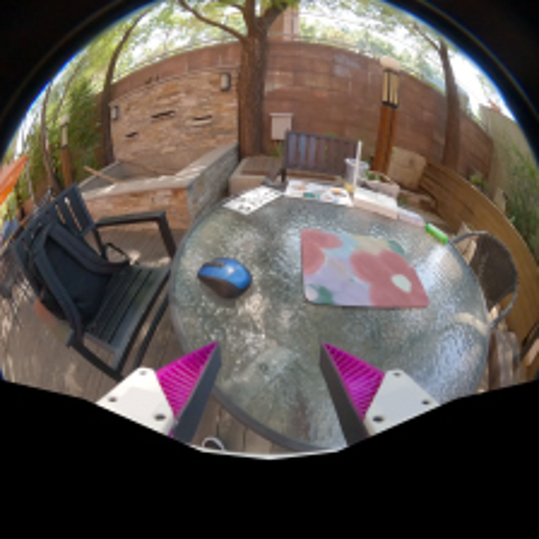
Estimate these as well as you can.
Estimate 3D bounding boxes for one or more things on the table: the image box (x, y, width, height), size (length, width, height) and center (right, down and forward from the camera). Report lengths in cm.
blue computer mouse: [197, 257, 56, 41]; [8.1, 5.0, 3.2]; [-7.1, 1.3, 32.7] cm

